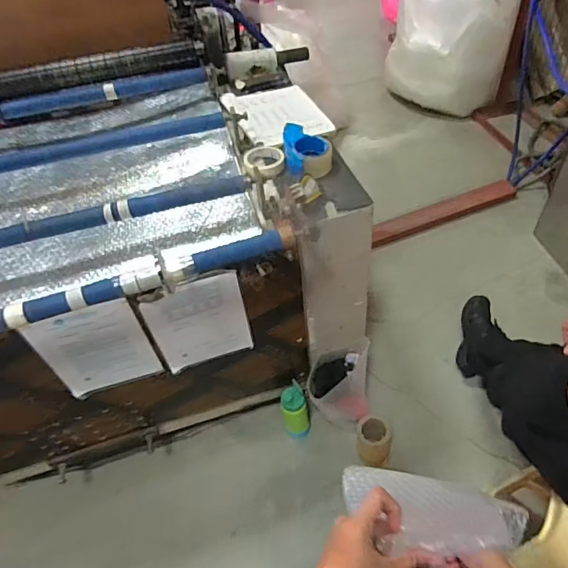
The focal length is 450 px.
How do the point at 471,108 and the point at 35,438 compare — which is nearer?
the point at 35,438

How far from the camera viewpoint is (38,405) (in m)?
1.159

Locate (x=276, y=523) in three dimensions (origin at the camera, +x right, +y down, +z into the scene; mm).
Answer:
(-17, 688, 1289)

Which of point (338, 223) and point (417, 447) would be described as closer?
point (338, 223)

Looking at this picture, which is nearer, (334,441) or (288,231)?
(288,231)

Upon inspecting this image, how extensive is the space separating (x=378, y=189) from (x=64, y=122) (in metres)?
1.614

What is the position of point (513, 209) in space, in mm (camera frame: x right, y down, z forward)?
(1082, -347, 2061)

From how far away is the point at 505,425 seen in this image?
0.962 meters

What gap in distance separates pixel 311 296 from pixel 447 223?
48.20 inches

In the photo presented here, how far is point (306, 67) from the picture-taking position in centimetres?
204.7

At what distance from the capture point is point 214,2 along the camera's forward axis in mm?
1352

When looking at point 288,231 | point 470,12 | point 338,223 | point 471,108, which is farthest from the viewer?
point 471,108

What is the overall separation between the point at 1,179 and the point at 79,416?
0.623 metres

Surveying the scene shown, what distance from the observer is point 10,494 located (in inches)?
54.97

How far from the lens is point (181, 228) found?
95.5cm

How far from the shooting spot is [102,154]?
1214 mm

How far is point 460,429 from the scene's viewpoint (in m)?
1.394

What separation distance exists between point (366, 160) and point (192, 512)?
6.153ft

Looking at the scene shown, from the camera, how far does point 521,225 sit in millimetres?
1993

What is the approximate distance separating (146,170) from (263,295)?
0.432 meters

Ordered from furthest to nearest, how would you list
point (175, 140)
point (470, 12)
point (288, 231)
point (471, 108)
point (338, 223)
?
point (471, 108) → point (470, 12) → point (175, 140) → point (338, 223) → point (288, 231)

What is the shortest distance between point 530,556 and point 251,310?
718 mm

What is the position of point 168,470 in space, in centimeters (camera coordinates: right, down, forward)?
(-34.5, 56.8, 138.5)
